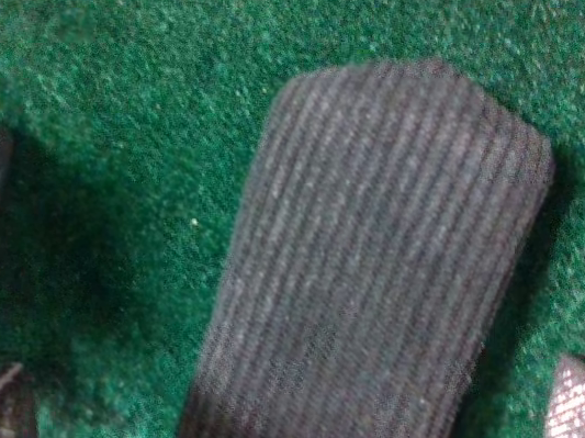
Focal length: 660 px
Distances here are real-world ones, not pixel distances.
Q: distance between the spot at (311, 94) and the spot at (244, 236)? Roughly is fine. Tell me briefly. Answer: About 3cm.
Any idea how far the spot at (387, 334) is from the spot at (40, 36)? Roughly is fine. Tell me briefly. Answer: Straight line: 11cm.
I'd like to know the distance between the spot at (344, 368) and the spot at (167, 378). Roughly is fine. Tell me briefly. Answer: Looks like 5cm.
How far does the camera sit from the spot at (244, 236)? Roughly is fine. Tell me briefly. Answer: 14cm.
How far into the scene is the spot at (40, 36), counting from the camera? Roughly is fine. Tell me briefly. Answer: 17cm, roughly.
So is the spot at (69, 201) further from the camera than 8cm, would you say? Answer: Yep
Give the depth of the spot at (344, 368) relative to the camera. Roughly is fine. Tell me briefly. Answer: Estimated at 14cm.
Please tell me the depth of the spot at (311, 94) as seen from the camera. Roughly is fine. Answer in a sentence. Answer: The depth is 14cm.
